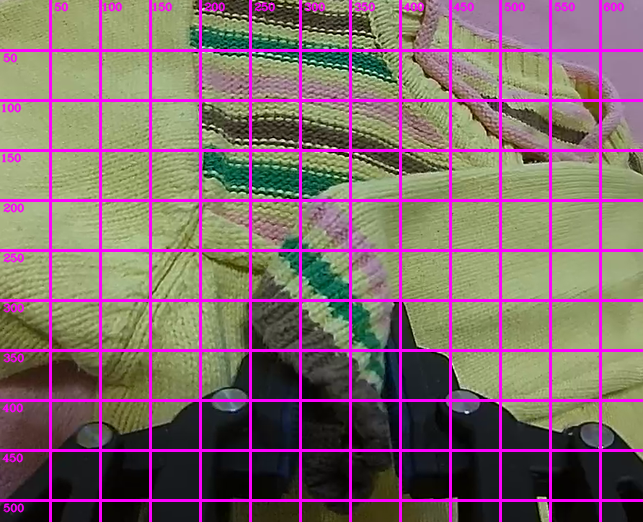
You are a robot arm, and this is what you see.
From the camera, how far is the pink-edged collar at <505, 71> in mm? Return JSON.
{"answer_mm": 179}
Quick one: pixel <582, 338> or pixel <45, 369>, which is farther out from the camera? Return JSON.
{"answer": "pixel <582, 338>"}
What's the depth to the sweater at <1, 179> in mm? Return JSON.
{"answer_mm": 85}
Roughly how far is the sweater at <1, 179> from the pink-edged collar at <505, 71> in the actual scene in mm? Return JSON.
{"answer_mm": 200}
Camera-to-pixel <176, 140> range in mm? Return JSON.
{"answer_mm": 105}
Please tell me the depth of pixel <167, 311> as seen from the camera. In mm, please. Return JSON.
{"answer_mm": 90}
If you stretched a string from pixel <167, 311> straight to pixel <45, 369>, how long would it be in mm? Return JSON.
{"answer_mm": 39}
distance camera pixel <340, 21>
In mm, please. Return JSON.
{"answer_mm": 136}
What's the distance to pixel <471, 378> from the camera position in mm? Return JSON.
{"answer_mm": 126}
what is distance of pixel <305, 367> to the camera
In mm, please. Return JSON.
{"answer_mm": 92}
